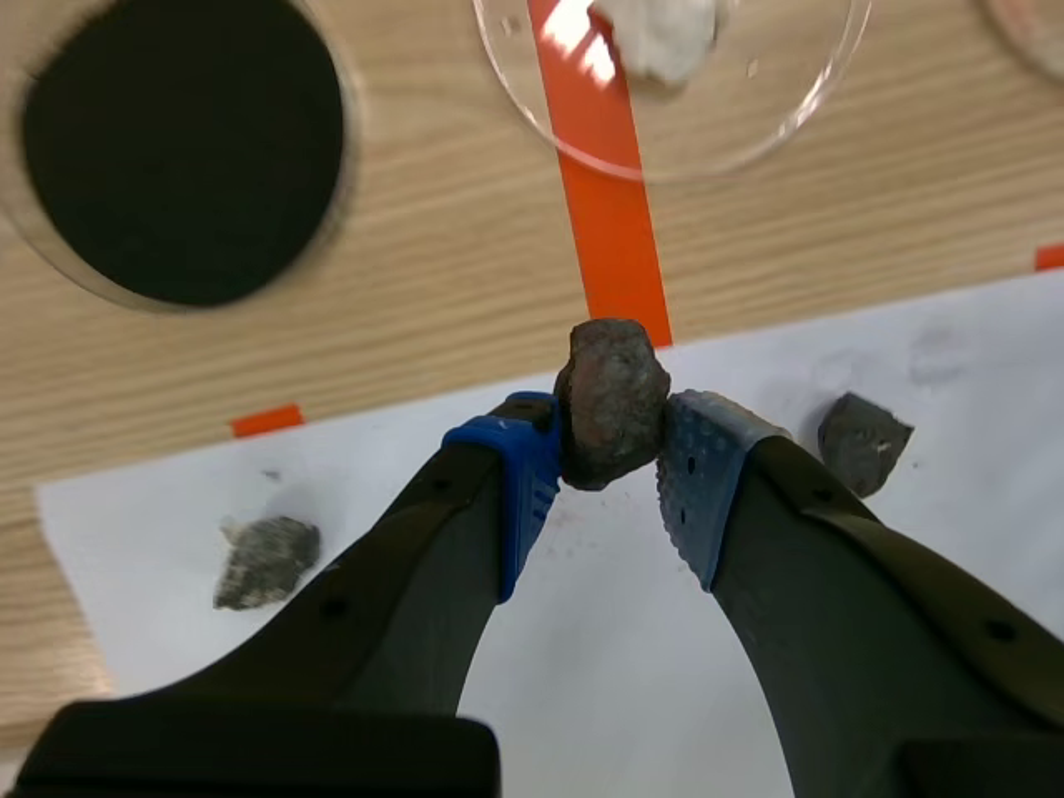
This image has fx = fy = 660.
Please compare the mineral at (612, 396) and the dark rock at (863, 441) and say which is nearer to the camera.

It's the mineral.

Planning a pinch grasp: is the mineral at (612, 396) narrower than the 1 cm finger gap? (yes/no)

no

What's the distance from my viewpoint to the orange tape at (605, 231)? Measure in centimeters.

Close to 16.8 cm.

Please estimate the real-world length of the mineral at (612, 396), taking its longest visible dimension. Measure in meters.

I'd say 0.035 m.

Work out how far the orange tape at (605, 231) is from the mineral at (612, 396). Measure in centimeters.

5.4 cm or so.

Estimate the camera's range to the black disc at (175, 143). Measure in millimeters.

160 mm or so.

